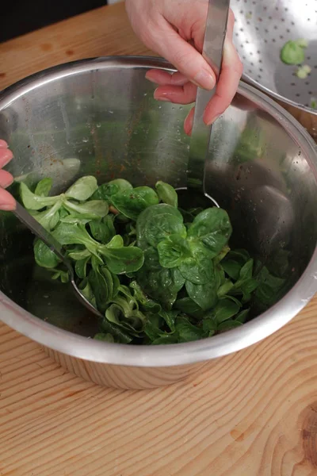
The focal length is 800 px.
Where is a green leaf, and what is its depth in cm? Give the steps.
Location: (211, 229)
Edge pixels: (211, 208), (212, 257)
Span in pixels = sqrt((212 - 211)**2 + (257 - 208)**2) = 49 px
Actual span ~ 4.3 cm
Distance = focal length * actual span / span in pixels = 800 * 4.3 / 49 = 70.2 cm
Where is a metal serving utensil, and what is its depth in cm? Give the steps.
Location: (54, 248)
Edge pixels: (17, 201), (101, 316)
Span in pixels = sqrt((101 - 17)**2 + (316 - 201)**2) = 142 px
Actual span ~ 11.9 cm
Distance = focal length * actual span / span in pixels = 800 * 11.9 / 142 = 67.0 cm
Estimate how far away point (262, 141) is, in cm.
70.3
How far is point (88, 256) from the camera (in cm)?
69.6
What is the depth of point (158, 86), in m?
0.711
